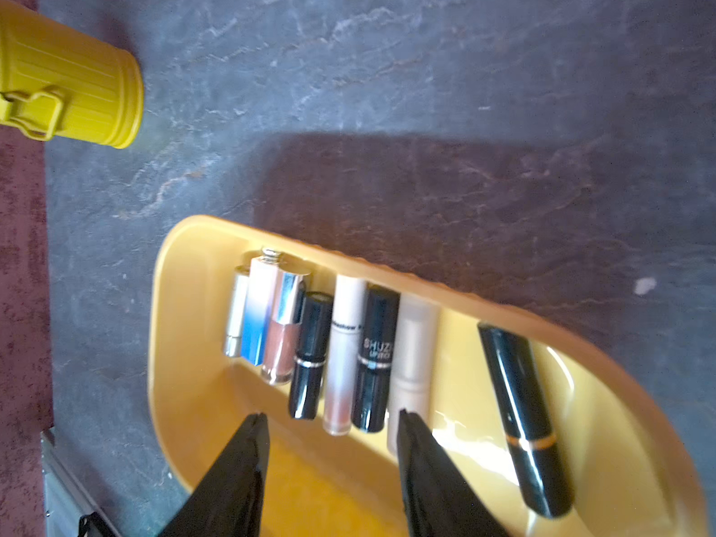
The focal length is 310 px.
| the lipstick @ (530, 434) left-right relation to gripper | right |
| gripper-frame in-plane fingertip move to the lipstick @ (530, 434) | 8.6 cm right, then 3.3 cm down |
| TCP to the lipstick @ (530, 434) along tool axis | 2.4 cm |
